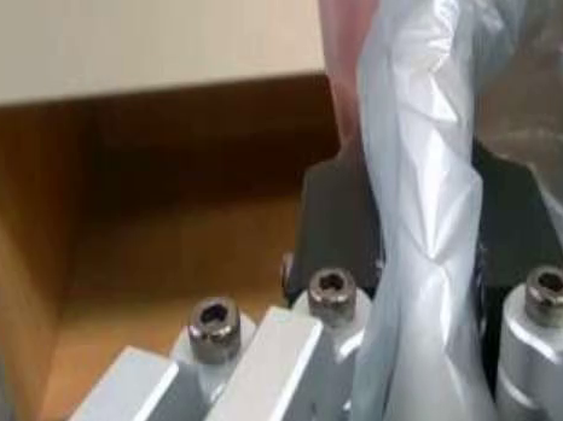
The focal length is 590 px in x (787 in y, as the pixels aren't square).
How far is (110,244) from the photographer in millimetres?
597

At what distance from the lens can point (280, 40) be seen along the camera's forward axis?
0.352 m

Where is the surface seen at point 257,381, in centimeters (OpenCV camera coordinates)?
(-0.3, 1.7, 8.0)

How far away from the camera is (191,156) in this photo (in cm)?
68.7

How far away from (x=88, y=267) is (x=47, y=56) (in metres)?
0.261

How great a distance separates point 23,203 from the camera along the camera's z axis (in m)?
0.463

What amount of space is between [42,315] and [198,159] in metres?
0.234

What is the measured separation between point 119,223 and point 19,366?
0.184 meters

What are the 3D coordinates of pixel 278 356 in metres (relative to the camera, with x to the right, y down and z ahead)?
(0.000, 0.015, 0.084)

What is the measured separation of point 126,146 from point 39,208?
209 millimetres

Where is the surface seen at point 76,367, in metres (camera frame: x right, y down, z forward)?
(-0.161, 0.092, 0.503)

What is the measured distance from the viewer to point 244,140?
70.1 cm

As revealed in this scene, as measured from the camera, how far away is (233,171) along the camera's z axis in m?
0.664

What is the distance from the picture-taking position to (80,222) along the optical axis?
1.977ft

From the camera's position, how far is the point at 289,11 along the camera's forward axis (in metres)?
0.344

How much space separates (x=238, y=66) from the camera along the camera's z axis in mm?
357

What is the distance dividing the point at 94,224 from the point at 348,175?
530mm

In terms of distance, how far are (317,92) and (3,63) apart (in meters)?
0.419
